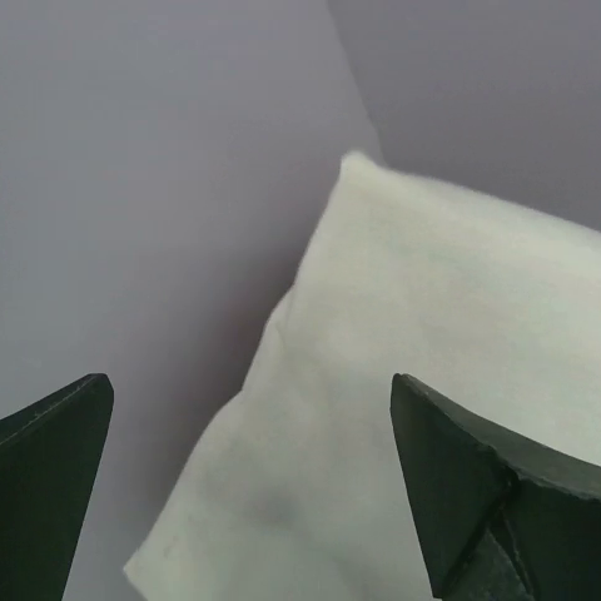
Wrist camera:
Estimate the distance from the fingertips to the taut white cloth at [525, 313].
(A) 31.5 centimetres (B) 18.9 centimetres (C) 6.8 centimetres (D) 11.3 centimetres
(D) 11.3 centimetres
